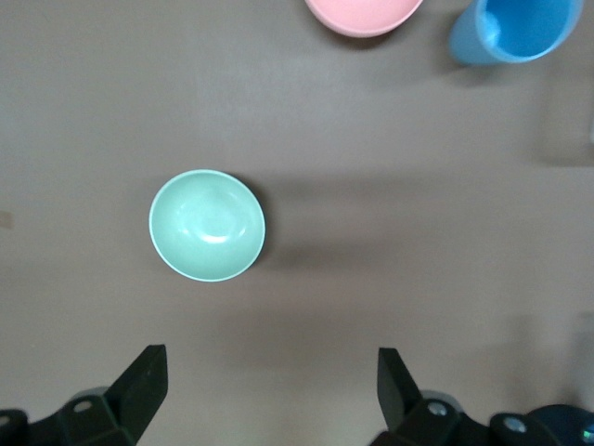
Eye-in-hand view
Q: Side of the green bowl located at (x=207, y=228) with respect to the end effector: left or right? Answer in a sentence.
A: To grasp the green bowl located at (x=207, y=228), the jaws have to slide left.
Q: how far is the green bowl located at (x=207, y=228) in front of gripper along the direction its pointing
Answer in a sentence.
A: Along the gripper's pointing direction, the green bowl located at (x=207, y=228) lies ahead of the fingertips by 12.3 inches.
